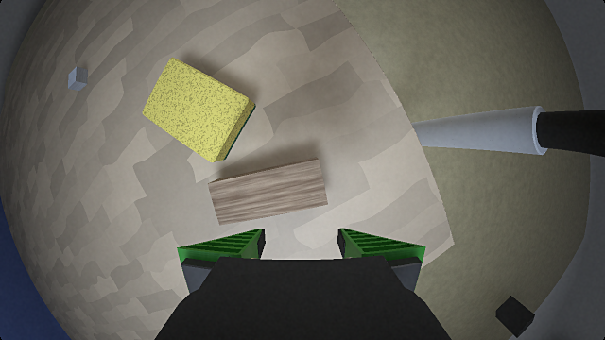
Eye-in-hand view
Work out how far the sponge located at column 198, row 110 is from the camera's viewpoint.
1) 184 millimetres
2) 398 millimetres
1)
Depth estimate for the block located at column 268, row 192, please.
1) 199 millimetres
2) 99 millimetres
1)
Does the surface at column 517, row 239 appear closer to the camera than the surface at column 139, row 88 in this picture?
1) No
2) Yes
1)
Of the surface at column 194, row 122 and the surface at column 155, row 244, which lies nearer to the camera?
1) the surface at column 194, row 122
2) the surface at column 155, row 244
1)
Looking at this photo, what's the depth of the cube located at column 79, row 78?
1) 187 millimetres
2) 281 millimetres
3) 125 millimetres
1)
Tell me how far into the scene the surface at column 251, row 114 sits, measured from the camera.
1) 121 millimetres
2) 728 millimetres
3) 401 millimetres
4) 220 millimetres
4)
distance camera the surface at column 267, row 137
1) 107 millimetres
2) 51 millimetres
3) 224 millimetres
3)
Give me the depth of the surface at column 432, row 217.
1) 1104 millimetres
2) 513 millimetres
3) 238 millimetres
3)
